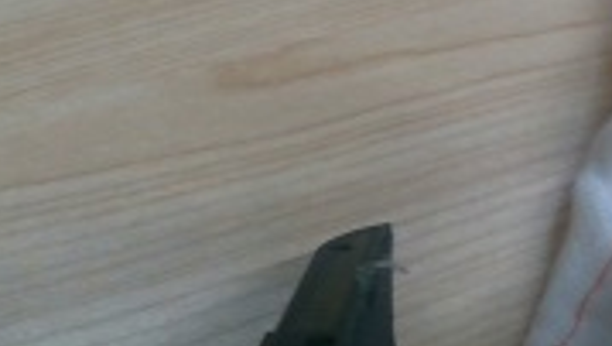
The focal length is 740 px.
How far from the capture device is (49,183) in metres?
0.122

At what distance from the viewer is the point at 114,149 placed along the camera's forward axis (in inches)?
4.93

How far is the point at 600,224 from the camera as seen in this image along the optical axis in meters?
0.097

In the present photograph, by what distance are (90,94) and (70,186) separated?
0.017 m

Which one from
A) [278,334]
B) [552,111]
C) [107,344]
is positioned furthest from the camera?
[552,111]

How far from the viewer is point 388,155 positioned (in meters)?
0.125

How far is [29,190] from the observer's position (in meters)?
0.121

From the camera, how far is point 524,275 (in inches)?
4.39

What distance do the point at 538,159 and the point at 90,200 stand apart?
0.237 ft

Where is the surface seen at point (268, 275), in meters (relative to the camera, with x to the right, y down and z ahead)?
(-0.005, 0.016, 0.113)

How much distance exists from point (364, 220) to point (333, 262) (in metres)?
0.030

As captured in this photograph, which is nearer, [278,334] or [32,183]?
[278,334]

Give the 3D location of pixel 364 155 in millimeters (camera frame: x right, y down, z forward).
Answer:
(10, -3, 125)

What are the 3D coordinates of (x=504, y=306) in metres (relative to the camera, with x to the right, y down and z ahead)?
(0.030, 0.020, 0.110)

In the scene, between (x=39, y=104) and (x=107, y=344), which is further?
(x=39, y=104)

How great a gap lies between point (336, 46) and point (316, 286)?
0.064 metres

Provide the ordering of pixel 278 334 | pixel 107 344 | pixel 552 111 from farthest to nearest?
pixel 552 111 > pixel 107 344 > pixel 278 334

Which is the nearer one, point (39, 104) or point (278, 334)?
point (278, 334)

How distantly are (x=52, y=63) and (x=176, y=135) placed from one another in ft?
0.080

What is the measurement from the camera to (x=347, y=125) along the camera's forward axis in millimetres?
128

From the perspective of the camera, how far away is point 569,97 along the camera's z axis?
0.429 feet

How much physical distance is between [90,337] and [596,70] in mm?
97

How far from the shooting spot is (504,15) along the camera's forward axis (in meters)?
0.141
